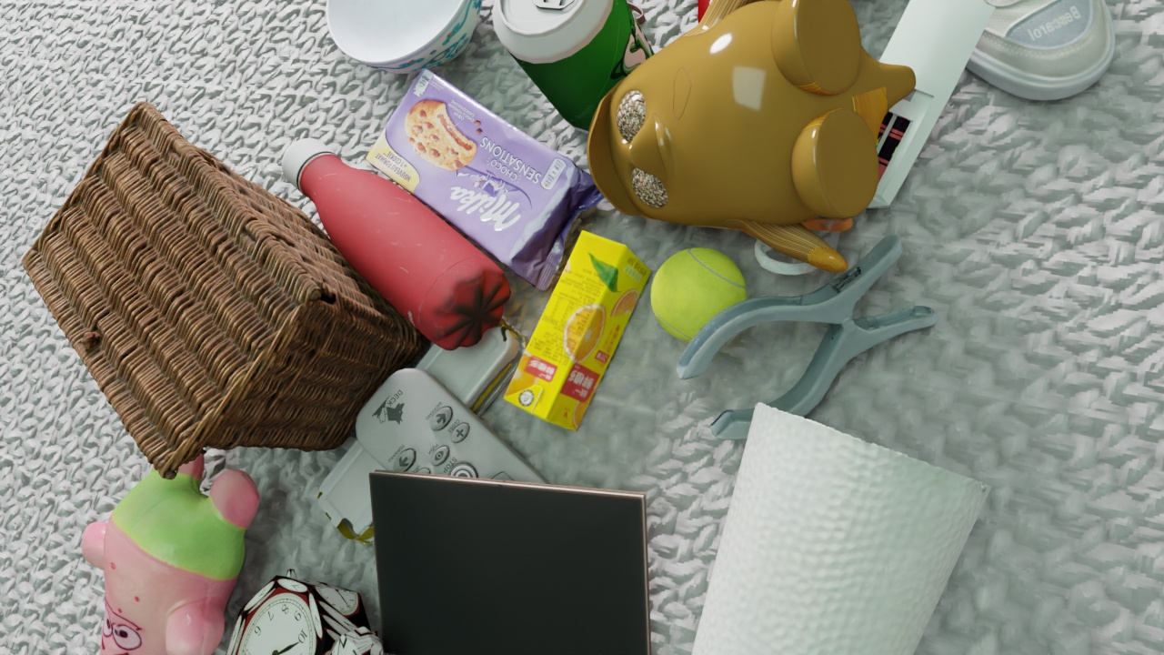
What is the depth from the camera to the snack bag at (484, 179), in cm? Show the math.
Edge pixels: (386, 124), (571, 244)
True span across the view ~ 17.7 cm
Span in pixels = sqrt((571 - 386)**2 + (244 - 124)**2) = 221 px
Focal length ~ 830 px
Depth = focal length * true span / span in pixels = 830 * 17.7 / 221 = 66.5 cm
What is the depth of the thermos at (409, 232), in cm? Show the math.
Edge pixels: (285, 149), (493, 327)
True span across the view ~ 21.3 cm
Span in pixels = sqrt((493 - 285)**2 + (327 - 149)**2) = 274 px
Depth = focal length * true span / span in pixels = 830 * 21.3 / 274 = 64.5 cm
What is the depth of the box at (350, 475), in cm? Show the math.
Edge pixels: (506, 323), (332, 523)
True span across the view ~ 20.7 cm
Span in pixels = sqrt((506 - 332)**2 + (523 - 323)**2) = 265 px
Depth = focal length * true span / span in pixels = 830 * 20.7 / 265 = 64.8 cm
